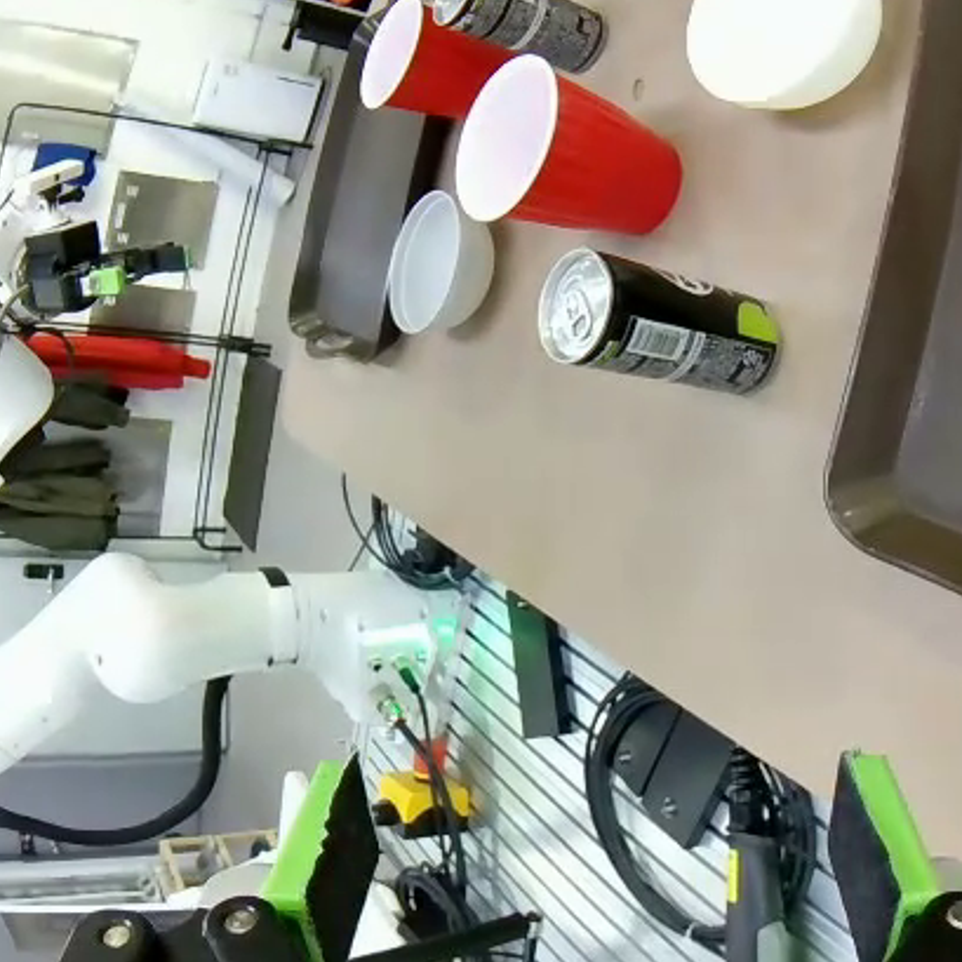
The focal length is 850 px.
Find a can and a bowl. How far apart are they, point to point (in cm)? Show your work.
Can: pixel (622, 316), depth: about 35.4 cm
Bowl: pixel (445, 250), depth: about 63.4 cm
Difference across the image: about 18.0 cm
Depth difference = 63.4 - 35.4 = 28.0 cm
Distance = sqrt(difference across the image^2 + depth difference^2) = sqrt(18.0^2 + 28.0^2) = 33.3 cm
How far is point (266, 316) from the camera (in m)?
3.915
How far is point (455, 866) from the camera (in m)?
0.899
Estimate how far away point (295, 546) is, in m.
3.583
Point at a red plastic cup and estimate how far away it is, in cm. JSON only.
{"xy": [549, 151], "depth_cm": 40.4}
